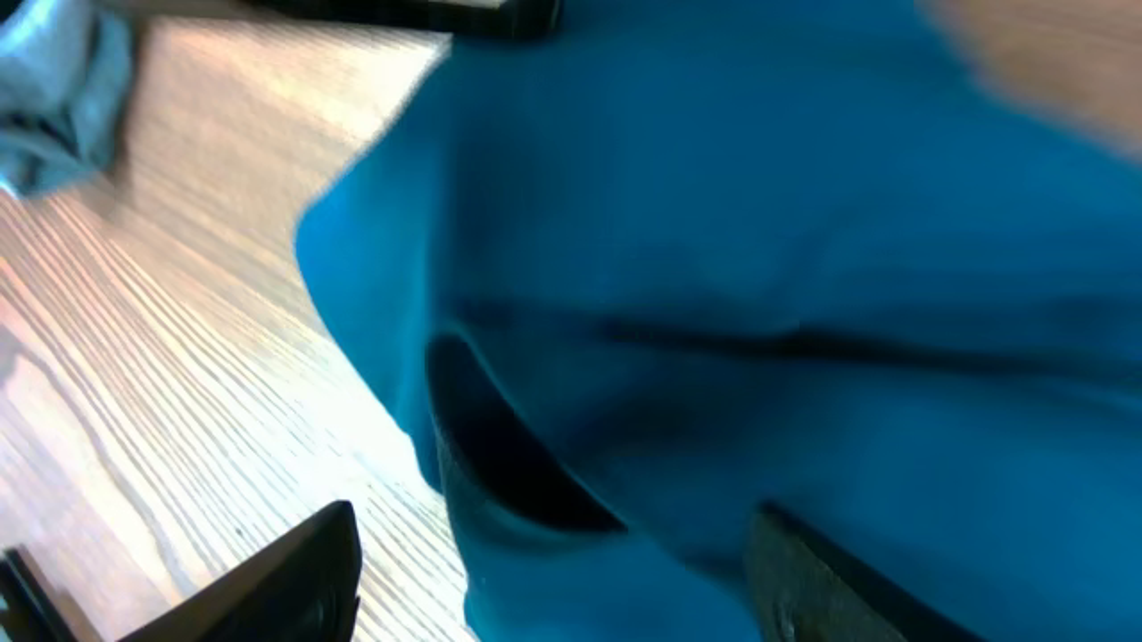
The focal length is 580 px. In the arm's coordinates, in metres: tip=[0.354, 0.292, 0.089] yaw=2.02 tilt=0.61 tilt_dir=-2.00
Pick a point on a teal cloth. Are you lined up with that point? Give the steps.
Teal cloth: at (723, 275)
Spot straight below the gripper: (691, 439)
Offset right in the picture ≈ 0.010 m
Offset up in the picture ≈ 0.051 m
Picture right, in the arm's axes = (cos(yaw), sin(yaw)) = (cos(2.02), sin(2.02)) = (-0.434, 0.901)
Picture up, in the arm's axes = (-sin(yaw), cos(yaw)) = (-0.901, -0.434)
Move = offset right * picture right + offset up * picture up = 0.010 * (-0.434, 0.901) + 0.051 * (-0.901, -0.434) = (-0.050, -0.013) m
New position = tip + move = (0.354, 0.292) + (-0.050, -0.013) = (0.304, 0.279) m
Distance to move = sqrt((-0.050)^2 + (-0.013)^2) = 0.052 m
Lined up (within 0.02 m)? 0.052 >= 0.02, so no
